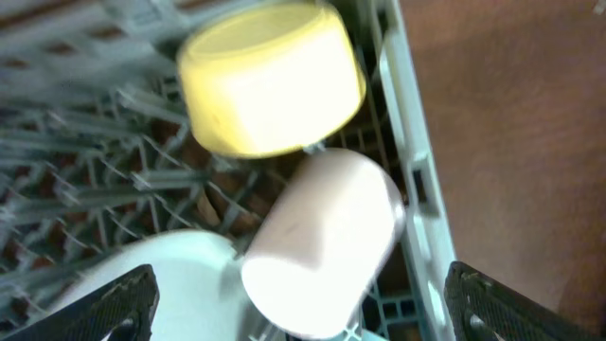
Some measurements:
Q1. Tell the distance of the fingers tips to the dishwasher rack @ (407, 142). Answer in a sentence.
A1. The dishwasher rack @ (407, 142) sits 9.0 centimetres from the gripper's fingertips.

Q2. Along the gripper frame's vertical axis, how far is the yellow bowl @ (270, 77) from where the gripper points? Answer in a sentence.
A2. The TCP, moving up or down in gripper coordinates to center on the yellow bowl @ (270, 77), needs to go 4.8 centimetres up.

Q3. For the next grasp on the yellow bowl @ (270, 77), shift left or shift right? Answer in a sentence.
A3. The yellow bowl @ (270, 77) lies to the gripper's left.

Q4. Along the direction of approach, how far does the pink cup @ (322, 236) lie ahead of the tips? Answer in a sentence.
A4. Looking down the gripper's axis, the fingertips are behind the pink cup @ (322, 236) by 4.3 centimetres.

